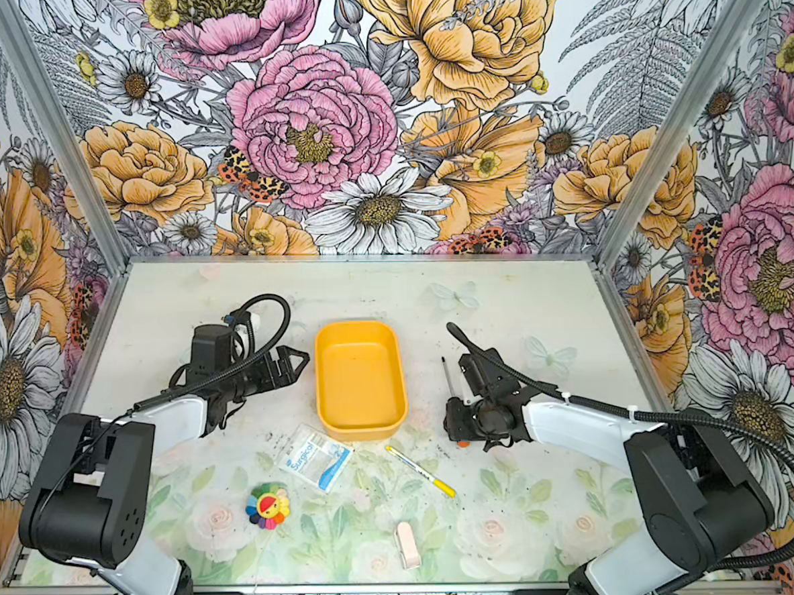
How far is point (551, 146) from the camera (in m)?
1.047
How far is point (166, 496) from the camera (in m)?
0.875
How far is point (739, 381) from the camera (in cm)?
86.7
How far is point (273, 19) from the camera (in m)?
0.865
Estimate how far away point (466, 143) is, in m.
1.047
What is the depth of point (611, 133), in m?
1.029
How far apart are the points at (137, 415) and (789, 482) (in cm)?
93.7
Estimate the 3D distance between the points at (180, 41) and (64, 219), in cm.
43.2
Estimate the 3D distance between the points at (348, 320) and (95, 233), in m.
0.616
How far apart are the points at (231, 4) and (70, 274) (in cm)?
62.3
